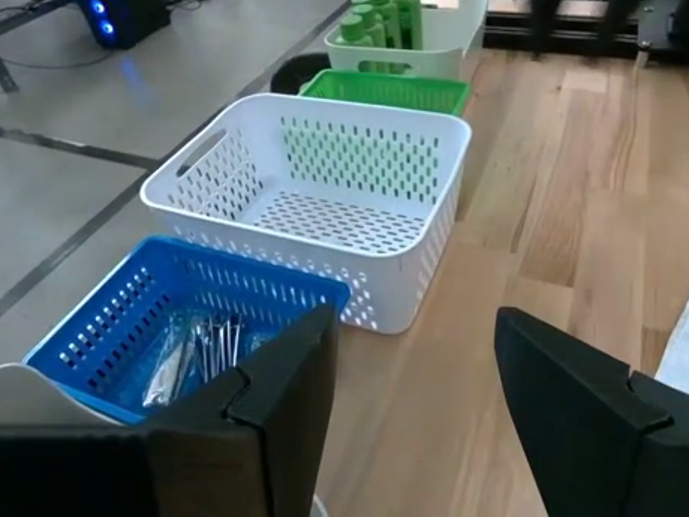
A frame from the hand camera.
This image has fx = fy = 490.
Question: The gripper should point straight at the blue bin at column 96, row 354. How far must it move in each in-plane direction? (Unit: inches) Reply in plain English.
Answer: 7.2 inches to the left and 4.1 inches down.

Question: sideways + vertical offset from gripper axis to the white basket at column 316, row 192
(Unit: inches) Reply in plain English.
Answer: To line the gripper up with the white basket at column 316, row 192 in its own frame, it should move 2.5 inches to the left and 1.7 inches down.

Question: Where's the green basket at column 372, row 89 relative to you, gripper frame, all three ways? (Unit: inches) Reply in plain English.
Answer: The move is 0.7 inches to the left, 1.7 inches up and 16.0 inches forward.

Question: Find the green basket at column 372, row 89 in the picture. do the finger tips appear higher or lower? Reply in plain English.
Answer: In the picture, the finger tips appear lower than the green basket at column 372, row 89.

